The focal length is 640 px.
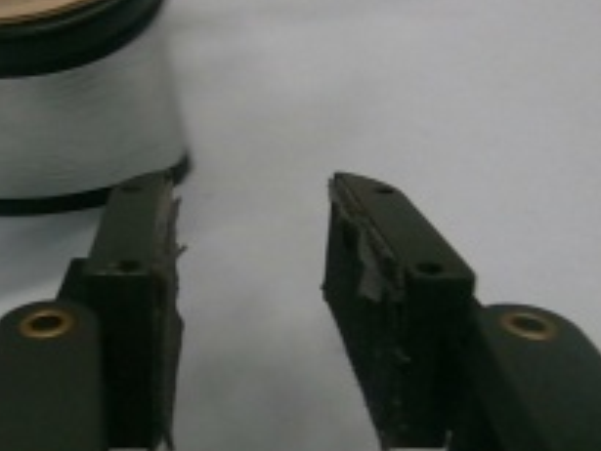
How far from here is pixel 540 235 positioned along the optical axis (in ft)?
0.48

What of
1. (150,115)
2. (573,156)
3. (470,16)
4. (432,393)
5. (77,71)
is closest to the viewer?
(432,393)

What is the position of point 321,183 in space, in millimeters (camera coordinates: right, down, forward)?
(4, -10, 147)

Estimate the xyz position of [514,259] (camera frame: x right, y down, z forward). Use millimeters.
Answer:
(45, 7, 142)

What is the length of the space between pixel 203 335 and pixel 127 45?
0.186 ft

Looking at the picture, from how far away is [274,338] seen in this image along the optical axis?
0.13 m

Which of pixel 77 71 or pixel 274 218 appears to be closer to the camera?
pixel 77 71

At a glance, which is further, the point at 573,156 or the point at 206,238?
the point at 573,156

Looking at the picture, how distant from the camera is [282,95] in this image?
0.523ft

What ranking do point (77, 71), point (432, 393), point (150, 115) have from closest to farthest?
1. point (432, 393)
2. point (77, 71)
3. point (150, 115)

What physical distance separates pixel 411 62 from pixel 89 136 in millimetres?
89

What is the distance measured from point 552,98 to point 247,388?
107 mm

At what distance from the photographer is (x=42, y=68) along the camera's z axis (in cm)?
10.0

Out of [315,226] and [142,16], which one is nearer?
[142,16]

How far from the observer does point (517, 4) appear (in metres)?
0.18

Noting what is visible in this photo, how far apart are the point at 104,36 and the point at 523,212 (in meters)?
0.10

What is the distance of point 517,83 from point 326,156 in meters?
0.06

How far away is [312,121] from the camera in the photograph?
15.6 cm

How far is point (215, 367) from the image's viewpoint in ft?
0.40

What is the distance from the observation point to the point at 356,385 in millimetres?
123

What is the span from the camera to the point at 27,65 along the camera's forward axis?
0.320ft

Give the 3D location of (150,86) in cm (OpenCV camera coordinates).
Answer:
(-3.0, -2.8, 12.4)

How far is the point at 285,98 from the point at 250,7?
34 mm
